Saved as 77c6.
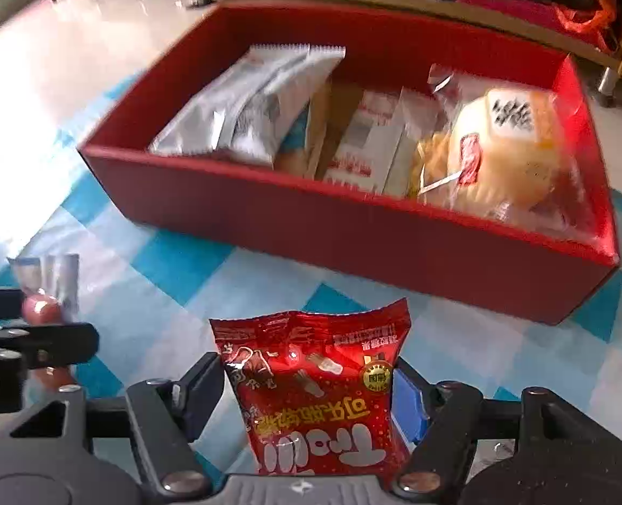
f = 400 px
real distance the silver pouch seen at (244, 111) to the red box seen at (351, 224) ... 0.08 metres
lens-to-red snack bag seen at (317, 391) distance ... 0.12 metres
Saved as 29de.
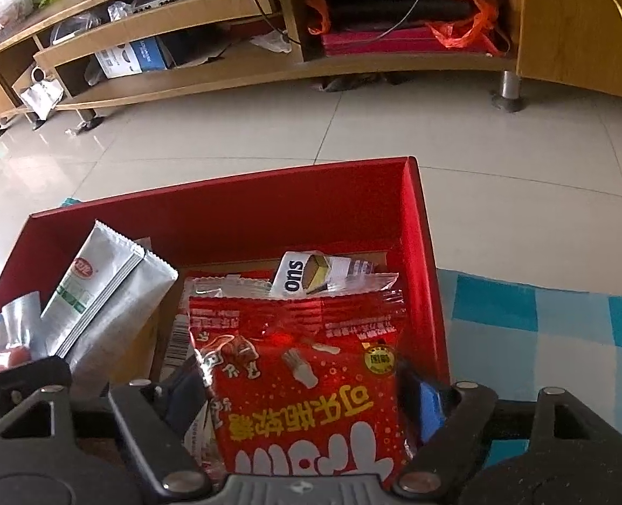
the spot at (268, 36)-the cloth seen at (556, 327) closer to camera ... the cloth seen at (556, 327)
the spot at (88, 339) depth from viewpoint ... 0.18 metres
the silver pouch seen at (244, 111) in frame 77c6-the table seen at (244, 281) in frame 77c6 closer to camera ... the silver pouch
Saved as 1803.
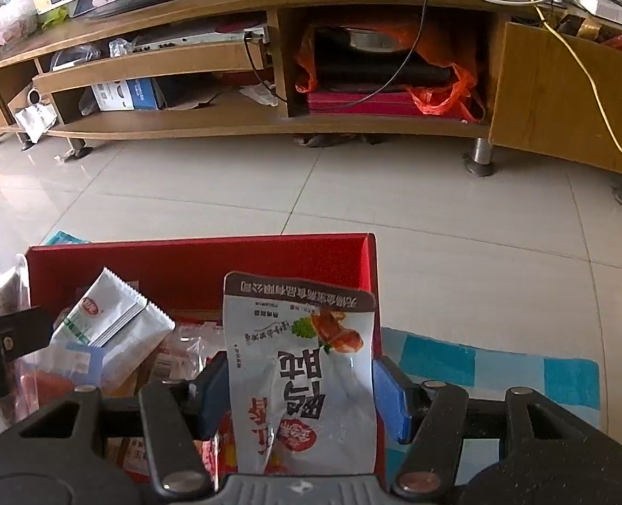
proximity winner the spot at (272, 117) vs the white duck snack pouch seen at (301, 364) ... the white duck snack pouch seen at (301, 364)
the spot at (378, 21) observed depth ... 0.65 metres
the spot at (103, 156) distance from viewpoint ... 1.03 metres
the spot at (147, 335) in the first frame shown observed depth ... 0.21 metres
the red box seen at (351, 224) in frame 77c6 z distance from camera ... 0.18 metres
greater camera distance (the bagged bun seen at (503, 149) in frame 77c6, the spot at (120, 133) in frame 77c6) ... the spot at (120, 133) in frame 77c6
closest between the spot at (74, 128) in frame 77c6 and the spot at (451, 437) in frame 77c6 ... the spot at (451, 437) in frame 77c6
